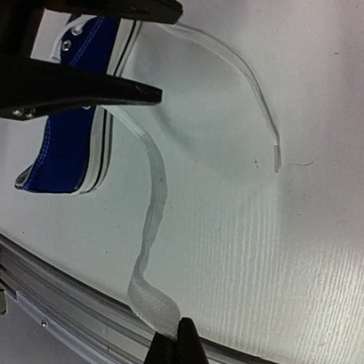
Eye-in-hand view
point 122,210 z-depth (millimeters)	278
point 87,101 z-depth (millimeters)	120
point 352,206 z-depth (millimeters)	168
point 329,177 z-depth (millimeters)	176
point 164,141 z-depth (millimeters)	247
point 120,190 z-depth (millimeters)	279
